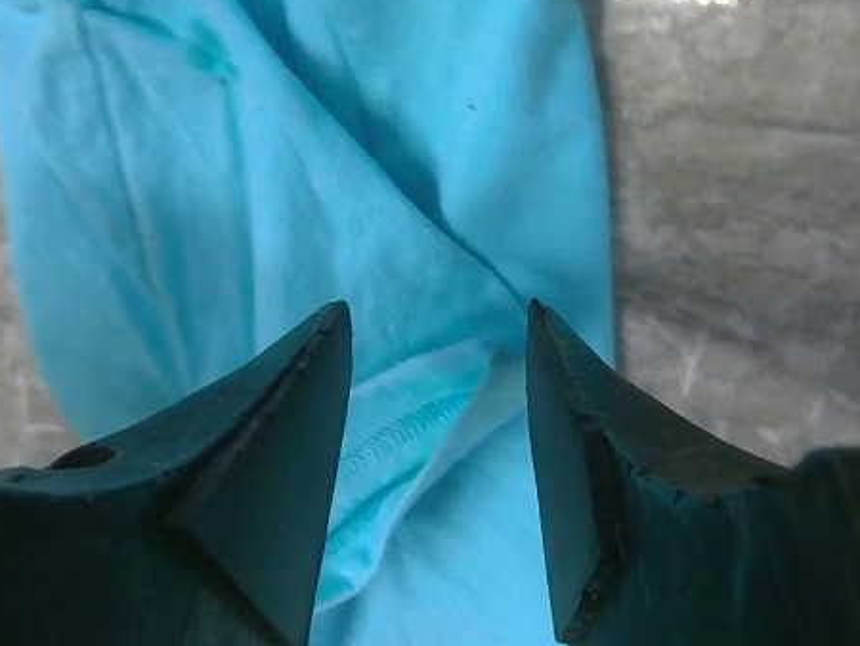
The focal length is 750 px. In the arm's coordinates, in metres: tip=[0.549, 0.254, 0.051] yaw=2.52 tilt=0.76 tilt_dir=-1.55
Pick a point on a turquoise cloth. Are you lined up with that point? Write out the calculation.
Turquoise cloth: pixel (287, 62)
Where the gripper would land if lowered vertically: (480, 292)
Error right in the image ≈ -0.049 m
Error up in the image ≈ 0.048 m
Image right, in the arm's axes = (cos(yaw), sin(yaw)) = (cos(2.52), sin(2.52)) = (-0.813, 0.582)
Image up, in the arm's axes = (-sin(yaw), cos(yaw)) = (-0.582, -0.813)
Move = error right * image right + error up * image up = -0.049 * (-0.813, 0.582) + 0.048 * (-0.582, -0.813) = (0.012, -0.068) m
Goal = tip + move = (0.549, 0.254) + (0.012, -0.068) = (0.561, 0.186) m
Length of the move = sqrt(0.012^2 + (-0.068)^2) = 0.069 m
Lined up (within 0.02 m)? 0.069 >= 0.02, so no
